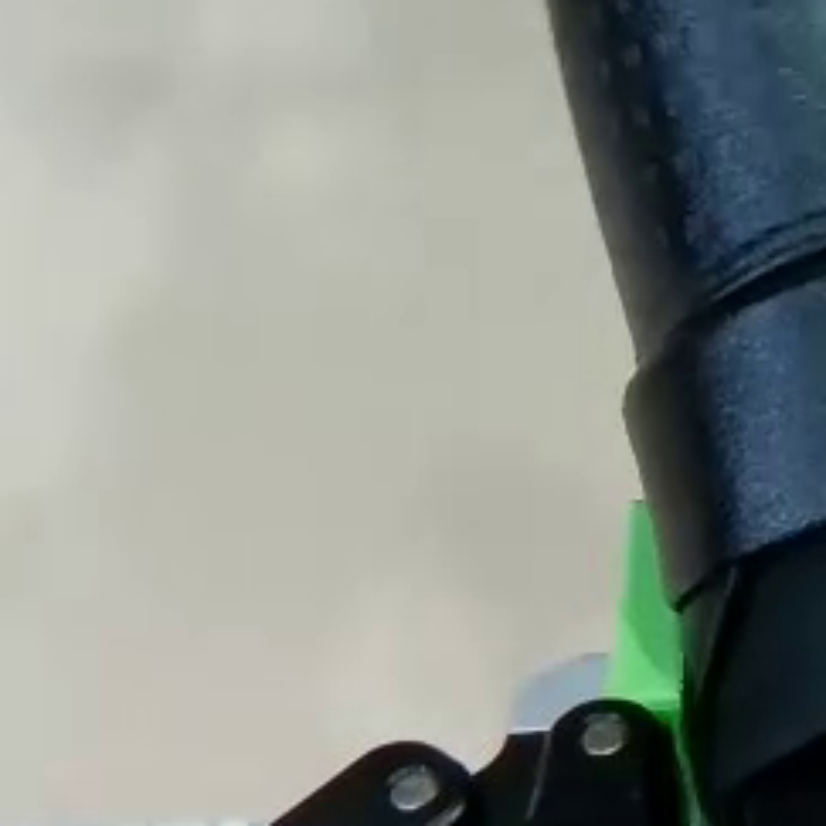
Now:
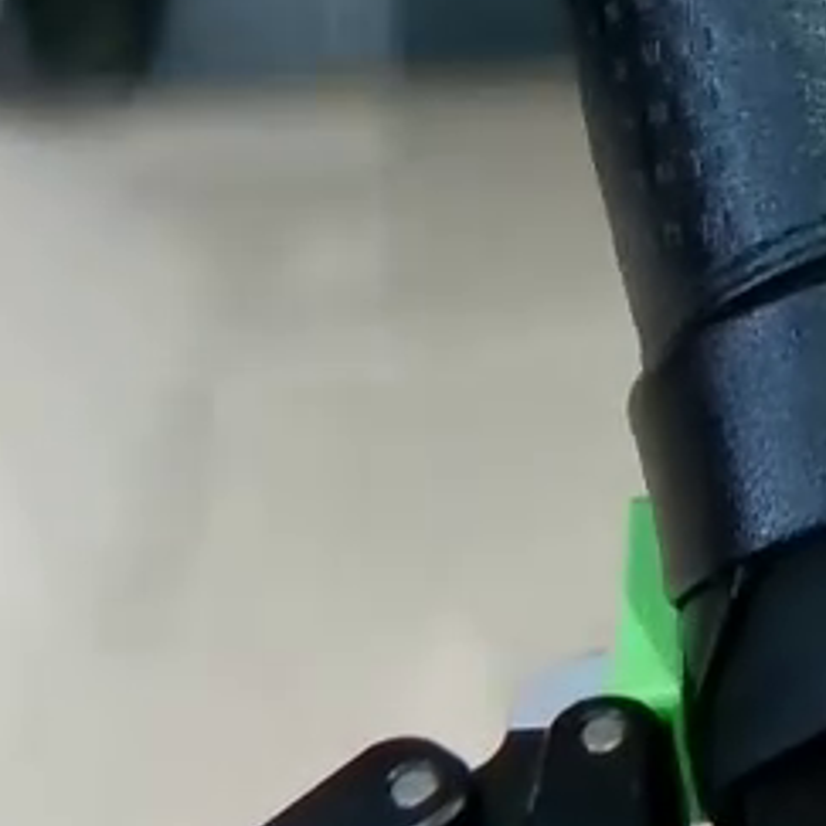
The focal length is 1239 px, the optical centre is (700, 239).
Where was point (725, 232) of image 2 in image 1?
moved
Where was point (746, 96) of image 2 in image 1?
moved
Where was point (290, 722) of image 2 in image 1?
[256, 281]
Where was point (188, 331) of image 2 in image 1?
out of view
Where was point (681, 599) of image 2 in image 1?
on the gripper
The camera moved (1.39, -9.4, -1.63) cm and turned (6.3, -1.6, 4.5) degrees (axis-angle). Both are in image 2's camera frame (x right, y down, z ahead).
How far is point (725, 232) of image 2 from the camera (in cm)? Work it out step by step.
Match in image 1: it moved, so can't triangulate
Estimated depth ~ 11.1 cm
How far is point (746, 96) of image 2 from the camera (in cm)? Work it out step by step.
Match in image 1: it moved, so can't triangulate
Estimated depth ~ 11.1 cm
